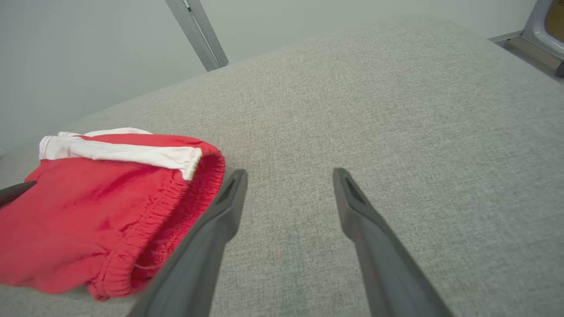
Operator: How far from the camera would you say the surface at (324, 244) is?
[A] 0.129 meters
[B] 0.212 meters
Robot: A
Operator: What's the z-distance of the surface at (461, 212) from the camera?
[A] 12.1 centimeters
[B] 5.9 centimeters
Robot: A
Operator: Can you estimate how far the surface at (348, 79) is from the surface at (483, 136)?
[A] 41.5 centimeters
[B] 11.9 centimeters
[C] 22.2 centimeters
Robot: B
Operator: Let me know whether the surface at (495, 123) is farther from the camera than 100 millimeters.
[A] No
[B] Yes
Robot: B
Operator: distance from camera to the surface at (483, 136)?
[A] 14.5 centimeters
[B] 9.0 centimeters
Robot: A
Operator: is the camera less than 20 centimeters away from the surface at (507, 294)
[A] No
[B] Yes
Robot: B
